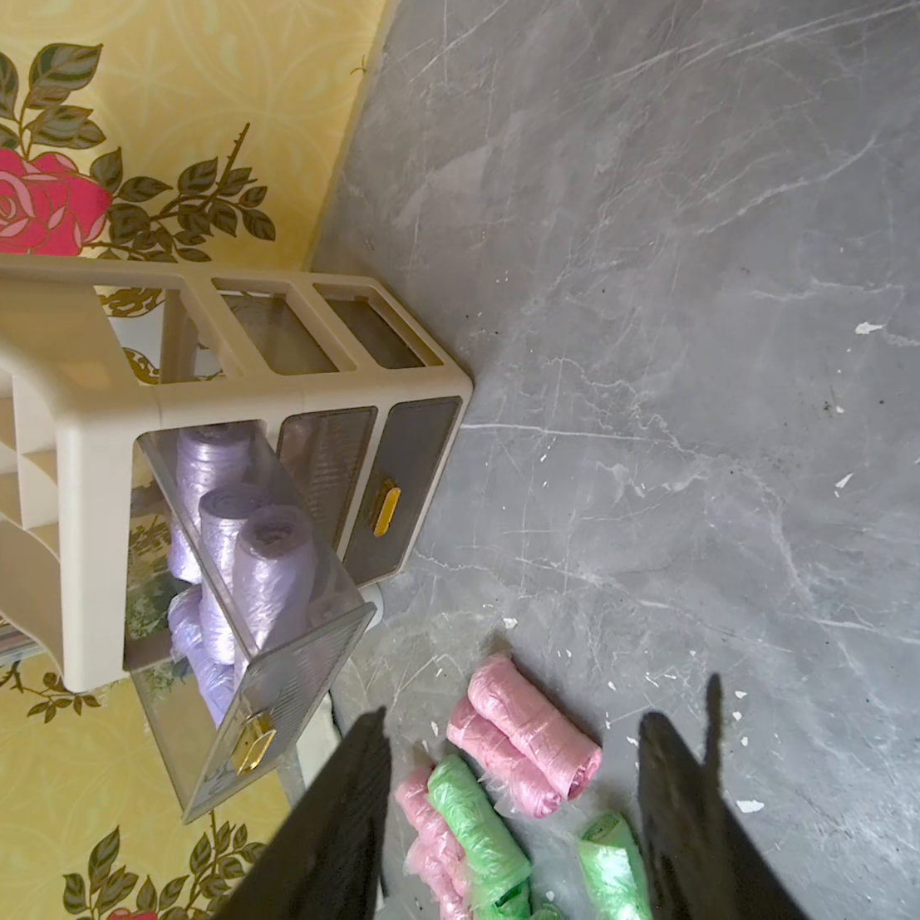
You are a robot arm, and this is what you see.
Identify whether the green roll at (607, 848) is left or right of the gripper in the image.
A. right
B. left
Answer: A
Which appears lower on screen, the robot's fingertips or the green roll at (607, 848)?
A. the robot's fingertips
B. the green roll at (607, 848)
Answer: B
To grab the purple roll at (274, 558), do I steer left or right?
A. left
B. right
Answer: A
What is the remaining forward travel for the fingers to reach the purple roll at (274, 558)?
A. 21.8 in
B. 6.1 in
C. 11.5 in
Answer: B
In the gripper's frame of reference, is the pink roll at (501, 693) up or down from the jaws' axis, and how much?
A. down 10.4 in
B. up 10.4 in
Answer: A
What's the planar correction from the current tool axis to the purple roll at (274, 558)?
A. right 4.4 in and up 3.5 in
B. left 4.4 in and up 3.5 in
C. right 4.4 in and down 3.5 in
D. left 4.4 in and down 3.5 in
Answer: D
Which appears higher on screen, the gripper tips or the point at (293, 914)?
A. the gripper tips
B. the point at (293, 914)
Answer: A
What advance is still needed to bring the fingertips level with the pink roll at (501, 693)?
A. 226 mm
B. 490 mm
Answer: A
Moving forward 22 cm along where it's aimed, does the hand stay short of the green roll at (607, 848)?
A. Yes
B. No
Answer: B
